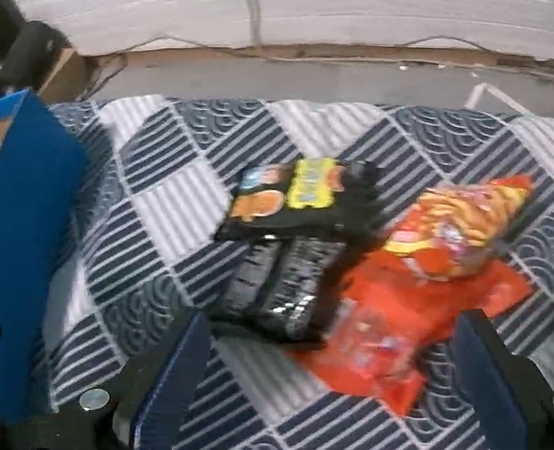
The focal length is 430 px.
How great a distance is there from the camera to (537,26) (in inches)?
26.46

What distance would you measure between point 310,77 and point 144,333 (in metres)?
0.73

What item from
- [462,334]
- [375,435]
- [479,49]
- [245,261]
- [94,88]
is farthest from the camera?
[94,88]

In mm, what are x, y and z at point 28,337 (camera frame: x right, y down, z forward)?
(-228, 102, 331)

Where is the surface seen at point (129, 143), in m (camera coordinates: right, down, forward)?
(-0.147, -0.079, 0.401)

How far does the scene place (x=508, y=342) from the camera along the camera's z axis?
0.27 m

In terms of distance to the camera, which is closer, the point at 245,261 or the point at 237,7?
the point at 245,261

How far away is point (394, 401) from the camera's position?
25.5cm

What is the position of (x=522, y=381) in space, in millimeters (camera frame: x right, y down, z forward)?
(52, 35, 77)

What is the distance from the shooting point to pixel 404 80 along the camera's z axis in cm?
84.1

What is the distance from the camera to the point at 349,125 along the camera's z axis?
13.72 inches

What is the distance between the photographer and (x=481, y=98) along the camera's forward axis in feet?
2.55

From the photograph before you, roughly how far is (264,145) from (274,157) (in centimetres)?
1.5

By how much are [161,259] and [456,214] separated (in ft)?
0.76

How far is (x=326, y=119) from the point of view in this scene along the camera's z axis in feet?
1.16

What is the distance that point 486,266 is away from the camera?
0.27 m

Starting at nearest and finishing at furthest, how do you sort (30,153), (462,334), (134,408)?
(134,408)
(462,334)
(30,153)

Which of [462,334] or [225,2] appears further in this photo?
[225,2]

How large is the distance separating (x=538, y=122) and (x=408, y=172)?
126mm

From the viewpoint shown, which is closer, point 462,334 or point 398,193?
point 462,334

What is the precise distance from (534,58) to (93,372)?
948mm

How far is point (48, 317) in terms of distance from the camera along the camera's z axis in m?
0.35

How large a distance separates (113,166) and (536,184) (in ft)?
1.27
